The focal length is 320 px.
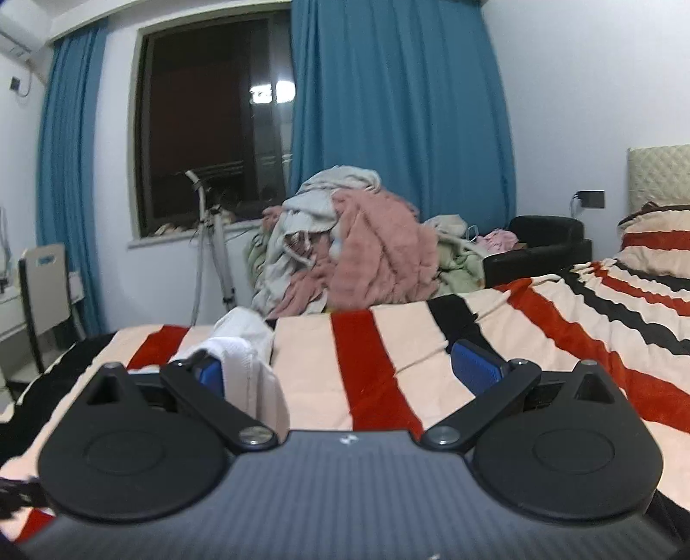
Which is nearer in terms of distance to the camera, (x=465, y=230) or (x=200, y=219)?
(x=200, y=219)

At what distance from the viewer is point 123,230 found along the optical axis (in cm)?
154.3

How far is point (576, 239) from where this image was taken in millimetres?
1377

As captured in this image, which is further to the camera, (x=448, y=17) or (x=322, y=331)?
(x=448, y=17)

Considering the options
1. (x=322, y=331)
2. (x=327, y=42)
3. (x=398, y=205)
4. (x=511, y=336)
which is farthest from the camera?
(x=327, y=42)

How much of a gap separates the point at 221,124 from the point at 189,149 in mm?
248

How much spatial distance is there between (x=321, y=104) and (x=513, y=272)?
1.318 m

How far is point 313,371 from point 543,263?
114.4 cm

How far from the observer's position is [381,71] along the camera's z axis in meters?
1.651

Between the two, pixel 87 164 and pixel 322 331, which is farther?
pixel 87 164

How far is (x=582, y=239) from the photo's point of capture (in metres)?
1.341

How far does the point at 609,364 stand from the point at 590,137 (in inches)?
56.68

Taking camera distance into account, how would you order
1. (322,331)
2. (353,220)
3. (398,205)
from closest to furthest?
(322,331), (353,220), (398,205)

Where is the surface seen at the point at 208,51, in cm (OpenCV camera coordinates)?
(-93.2, -141.8, 158.0)

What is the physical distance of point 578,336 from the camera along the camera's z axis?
474 millimetres

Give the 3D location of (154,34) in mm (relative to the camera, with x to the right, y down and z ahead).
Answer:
(-1358, -1612, 1432)

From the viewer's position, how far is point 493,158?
1.890 metres

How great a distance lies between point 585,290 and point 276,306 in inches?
42.78

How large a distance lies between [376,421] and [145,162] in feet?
6.498

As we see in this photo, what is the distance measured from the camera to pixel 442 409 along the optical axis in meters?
0.385

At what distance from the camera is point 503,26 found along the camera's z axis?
5.121 feet

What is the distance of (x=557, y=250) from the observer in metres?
1.209

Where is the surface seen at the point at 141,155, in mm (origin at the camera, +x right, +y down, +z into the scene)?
(-1303, -698, 1583)
